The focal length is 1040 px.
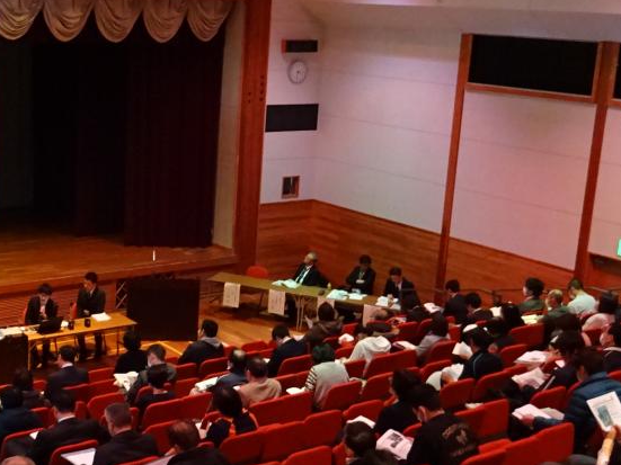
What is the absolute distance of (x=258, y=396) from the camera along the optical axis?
24.5 feet

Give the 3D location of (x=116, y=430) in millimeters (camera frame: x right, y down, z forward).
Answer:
(-1190, 1219, 6272)

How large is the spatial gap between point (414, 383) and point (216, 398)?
122 centimetres

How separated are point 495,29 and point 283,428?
790 centimetres

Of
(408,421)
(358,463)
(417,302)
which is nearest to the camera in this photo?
(358,463)

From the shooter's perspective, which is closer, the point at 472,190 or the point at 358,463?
the point at 358,463

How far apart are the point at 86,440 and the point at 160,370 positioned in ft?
4.71

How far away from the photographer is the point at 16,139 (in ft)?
53.6

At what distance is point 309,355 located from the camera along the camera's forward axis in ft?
29.6

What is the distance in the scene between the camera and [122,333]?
1210 centimetres

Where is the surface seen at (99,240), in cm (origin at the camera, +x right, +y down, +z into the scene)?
(-303, 11, 1471)

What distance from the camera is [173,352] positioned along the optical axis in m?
12.1

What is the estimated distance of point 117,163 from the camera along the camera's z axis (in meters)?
15.0

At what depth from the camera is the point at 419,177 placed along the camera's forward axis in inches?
562

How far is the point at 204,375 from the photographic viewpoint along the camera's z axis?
859 cm

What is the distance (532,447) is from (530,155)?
7.56 meters

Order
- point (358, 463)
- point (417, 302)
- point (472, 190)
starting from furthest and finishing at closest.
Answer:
point (472, 190) > point (417, 302) > point (358, 463)

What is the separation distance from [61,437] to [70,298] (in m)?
6.63

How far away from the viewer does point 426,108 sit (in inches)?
555

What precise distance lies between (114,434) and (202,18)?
329 inches

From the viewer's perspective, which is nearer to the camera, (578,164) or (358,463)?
(358,463)

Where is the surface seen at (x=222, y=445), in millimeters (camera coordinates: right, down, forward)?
(-524, 1265, 6119)

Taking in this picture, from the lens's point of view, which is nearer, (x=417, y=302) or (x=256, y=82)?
(x=417, y=302)
